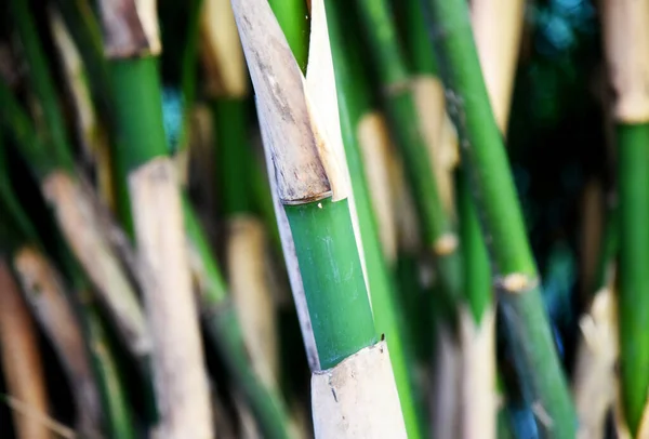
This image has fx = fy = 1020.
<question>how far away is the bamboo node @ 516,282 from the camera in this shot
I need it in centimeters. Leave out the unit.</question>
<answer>53.1</answer>
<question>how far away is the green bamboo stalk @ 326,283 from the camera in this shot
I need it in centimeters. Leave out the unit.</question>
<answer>44.6</answer>
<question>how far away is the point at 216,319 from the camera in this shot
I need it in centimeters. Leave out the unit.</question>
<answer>63.4</answer>
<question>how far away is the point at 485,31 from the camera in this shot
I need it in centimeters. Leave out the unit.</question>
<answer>59.2</answer>
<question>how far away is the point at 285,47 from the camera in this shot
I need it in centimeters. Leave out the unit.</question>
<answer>42.7</answer>
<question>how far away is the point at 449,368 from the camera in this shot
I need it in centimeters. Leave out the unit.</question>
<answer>66.5</answer>
